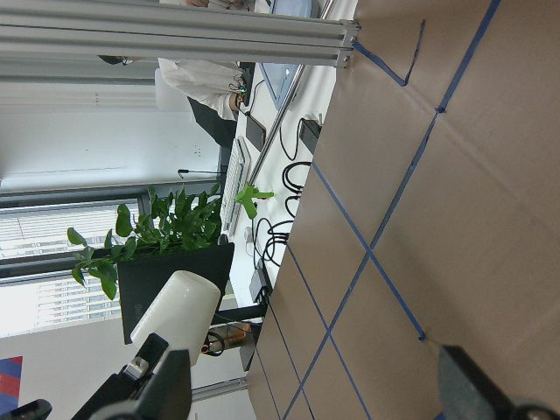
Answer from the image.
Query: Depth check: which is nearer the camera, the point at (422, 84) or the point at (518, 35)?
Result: The point at (518, 35)
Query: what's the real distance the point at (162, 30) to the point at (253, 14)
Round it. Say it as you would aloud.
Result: Twelve centimetres
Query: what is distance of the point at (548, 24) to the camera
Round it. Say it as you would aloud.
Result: Thirty-six centimetres
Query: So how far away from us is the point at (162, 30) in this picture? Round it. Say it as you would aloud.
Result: Fifty-one centimetres
